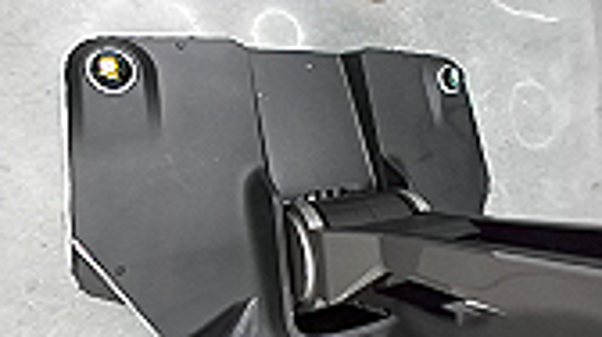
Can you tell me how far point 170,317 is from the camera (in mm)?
368

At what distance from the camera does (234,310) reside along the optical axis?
4.29 inches

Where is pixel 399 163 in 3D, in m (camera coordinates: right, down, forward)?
(0.158, -0.008, 0.521)

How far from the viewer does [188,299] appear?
376 mm

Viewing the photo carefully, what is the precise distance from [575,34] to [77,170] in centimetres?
168.9

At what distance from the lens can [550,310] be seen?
0.168 metres

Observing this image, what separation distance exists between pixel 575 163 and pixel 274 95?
1286 mm

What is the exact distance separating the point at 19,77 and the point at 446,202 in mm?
801

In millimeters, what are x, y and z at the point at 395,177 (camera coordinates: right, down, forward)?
(148, 14, 507)

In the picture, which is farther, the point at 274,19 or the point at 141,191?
the point at 274,19

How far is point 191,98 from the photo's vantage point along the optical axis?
426mm

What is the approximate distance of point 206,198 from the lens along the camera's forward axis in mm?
405

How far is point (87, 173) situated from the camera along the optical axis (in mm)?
368

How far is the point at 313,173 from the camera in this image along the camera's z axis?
498mm

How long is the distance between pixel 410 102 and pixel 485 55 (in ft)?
2.352

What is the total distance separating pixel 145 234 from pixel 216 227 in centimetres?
8.1

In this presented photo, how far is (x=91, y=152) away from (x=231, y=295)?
0.232 meters

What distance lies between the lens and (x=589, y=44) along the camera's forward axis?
129.8cm

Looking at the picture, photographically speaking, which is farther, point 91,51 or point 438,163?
point 438,163

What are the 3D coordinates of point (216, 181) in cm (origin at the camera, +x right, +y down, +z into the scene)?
(-10.7, 1.6, 41.4)

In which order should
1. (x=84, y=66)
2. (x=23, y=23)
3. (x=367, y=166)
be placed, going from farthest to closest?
(x=23, y=23), (x=367, y=166), (x=84, y=66)

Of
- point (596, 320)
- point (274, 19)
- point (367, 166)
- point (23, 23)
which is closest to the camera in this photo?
point (596, 320)

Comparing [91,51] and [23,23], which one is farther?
[23,23]
